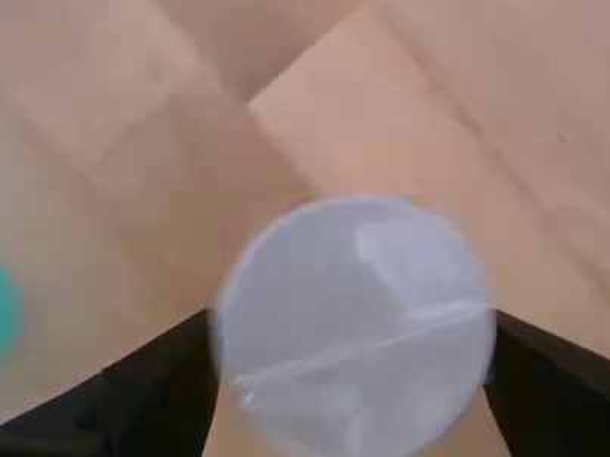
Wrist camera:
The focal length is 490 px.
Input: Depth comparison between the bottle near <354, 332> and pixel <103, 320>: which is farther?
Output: pixel <103, 320>
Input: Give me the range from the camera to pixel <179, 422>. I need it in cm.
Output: approx. 7.5 cm
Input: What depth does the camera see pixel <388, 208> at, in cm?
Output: approx. 8.9 cm
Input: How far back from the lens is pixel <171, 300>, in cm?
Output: approx. 14.9 cm
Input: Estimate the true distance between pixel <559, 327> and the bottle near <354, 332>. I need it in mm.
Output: approx. 101 mm
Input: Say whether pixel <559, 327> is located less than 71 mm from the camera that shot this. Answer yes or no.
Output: no
